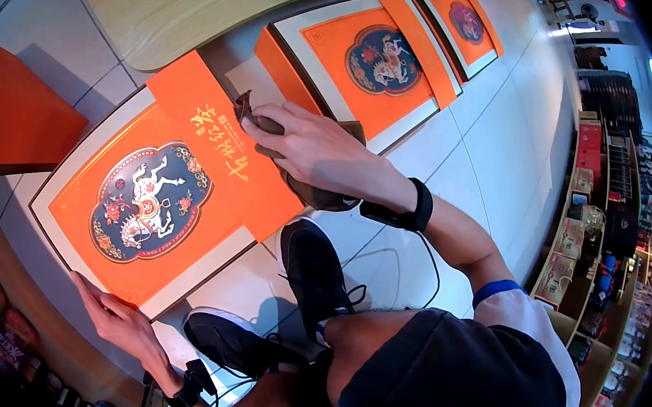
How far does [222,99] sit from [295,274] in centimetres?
30.3

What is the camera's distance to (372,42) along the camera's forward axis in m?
0.375

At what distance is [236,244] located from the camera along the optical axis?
324 mm

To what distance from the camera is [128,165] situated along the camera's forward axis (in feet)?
0.818

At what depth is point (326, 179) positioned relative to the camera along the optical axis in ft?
0.899

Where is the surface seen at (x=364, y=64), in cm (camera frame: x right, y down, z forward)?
(6.9, -22.8, 37.2)

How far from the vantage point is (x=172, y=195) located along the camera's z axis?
0.282 meters

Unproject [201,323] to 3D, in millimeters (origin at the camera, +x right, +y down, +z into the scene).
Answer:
(-219, 217, 380)

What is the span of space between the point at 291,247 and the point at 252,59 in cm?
34.7

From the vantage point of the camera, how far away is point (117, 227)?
0.251 meters

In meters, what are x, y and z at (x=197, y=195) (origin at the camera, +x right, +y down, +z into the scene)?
(-0.163, -0.011, 0.296)

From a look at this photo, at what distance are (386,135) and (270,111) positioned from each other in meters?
0.210

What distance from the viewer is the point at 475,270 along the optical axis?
0.304 m

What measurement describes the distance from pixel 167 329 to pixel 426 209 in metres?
0.503

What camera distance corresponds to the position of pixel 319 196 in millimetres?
330

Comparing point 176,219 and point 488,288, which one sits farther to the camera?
point 176,219

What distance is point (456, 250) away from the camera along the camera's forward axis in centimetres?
30.7

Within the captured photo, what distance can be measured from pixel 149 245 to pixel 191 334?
0.208 metres

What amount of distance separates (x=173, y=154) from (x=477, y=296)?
0.405 metres
